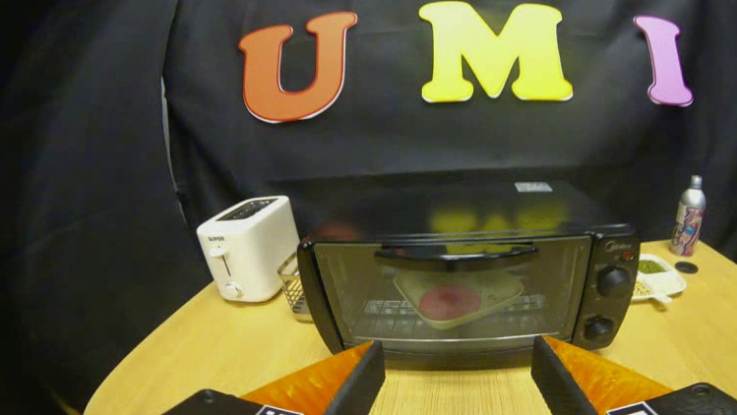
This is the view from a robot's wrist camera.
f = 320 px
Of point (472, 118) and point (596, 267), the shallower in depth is point (596, 267).
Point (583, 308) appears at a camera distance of twenty-three centimetres.
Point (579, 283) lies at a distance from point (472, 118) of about forty-six centimetres.
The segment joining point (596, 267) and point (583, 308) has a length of five centimetres.
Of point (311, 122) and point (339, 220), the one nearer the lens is point (339, 220).
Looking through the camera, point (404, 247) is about twenty-six centimetres away.
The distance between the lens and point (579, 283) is twenty-three centimetres.
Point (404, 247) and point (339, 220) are eleven centimetres apart.
